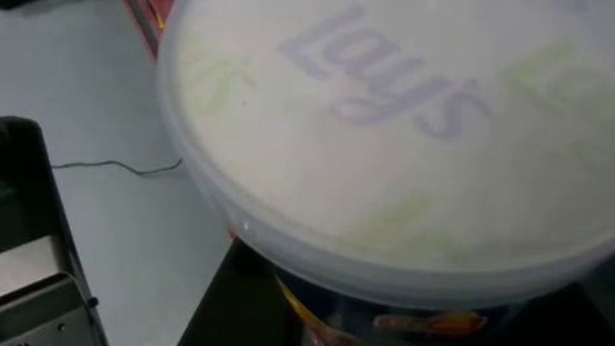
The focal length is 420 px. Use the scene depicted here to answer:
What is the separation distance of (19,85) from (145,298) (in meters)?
1.12

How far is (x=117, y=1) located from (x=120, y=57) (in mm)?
386

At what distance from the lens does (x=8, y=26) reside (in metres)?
2.01

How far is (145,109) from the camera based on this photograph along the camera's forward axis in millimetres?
1620

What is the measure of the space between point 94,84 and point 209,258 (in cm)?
92.7

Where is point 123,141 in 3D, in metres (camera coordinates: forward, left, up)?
(1.553, 0.648, 0.112)

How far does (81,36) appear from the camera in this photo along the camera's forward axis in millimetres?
1899

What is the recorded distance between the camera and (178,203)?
140.3cm

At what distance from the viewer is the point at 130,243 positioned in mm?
1355

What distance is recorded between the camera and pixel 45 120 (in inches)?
65.10

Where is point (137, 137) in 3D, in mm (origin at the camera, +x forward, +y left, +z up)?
(1554, 599, 126)

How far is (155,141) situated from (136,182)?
0.526ft

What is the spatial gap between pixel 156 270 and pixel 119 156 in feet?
1.51

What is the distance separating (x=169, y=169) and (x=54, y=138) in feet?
1.56

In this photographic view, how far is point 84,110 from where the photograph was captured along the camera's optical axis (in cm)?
166.0

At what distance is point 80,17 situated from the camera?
197.6 cm

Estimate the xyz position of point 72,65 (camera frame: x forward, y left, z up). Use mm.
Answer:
(1808, 957, 443)

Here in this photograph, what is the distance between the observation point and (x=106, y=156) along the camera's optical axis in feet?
5.01
